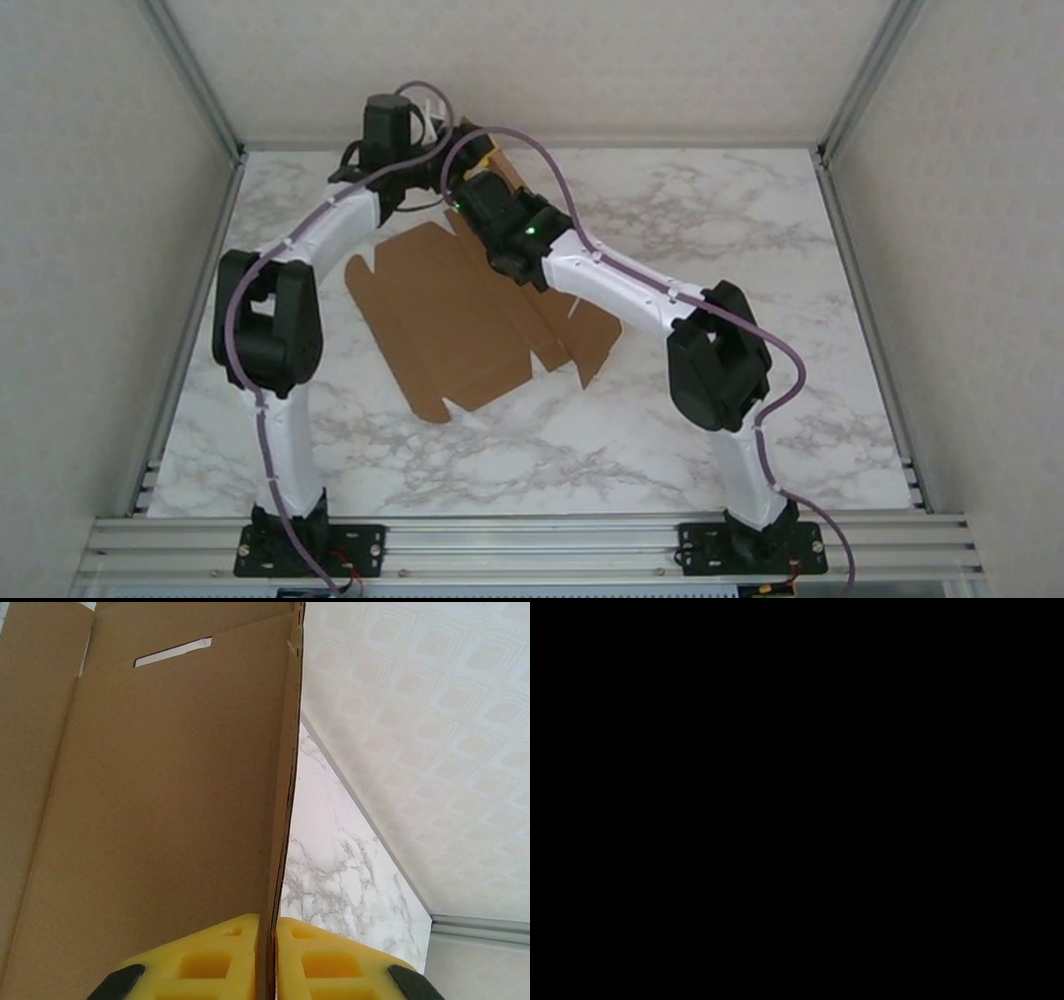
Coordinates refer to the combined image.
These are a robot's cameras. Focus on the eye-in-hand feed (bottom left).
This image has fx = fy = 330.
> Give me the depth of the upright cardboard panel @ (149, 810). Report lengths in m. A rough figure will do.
approximately 0.17 metres
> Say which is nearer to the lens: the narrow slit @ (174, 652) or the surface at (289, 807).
the surface at (289, 807)
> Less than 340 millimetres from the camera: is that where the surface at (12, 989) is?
yep
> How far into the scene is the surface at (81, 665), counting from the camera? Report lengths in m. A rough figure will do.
approximately 0.23 metres
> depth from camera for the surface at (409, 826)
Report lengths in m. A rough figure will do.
approximately 0.52 metres
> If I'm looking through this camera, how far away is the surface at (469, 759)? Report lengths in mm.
approximately 386 millimetres
